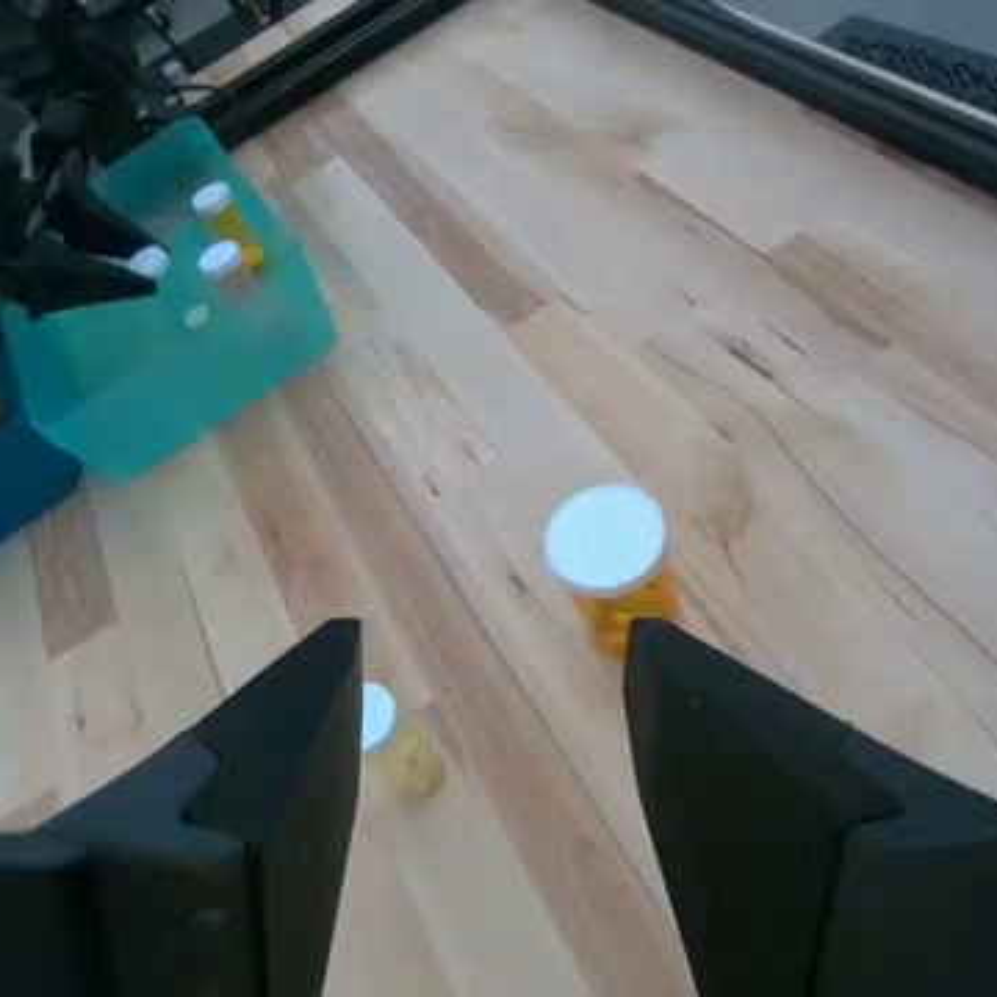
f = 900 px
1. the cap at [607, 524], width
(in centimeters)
4.5
